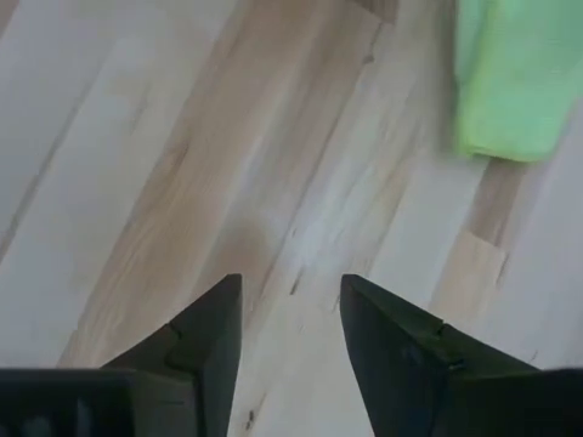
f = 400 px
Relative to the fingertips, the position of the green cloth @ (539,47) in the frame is higher.
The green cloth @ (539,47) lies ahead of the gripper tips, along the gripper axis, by 6 inches.
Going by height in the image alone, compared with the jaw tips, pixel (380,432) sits lower.
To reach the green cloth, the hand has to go right.
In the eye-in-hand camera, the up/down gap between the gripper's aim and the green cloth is 3 inches up.
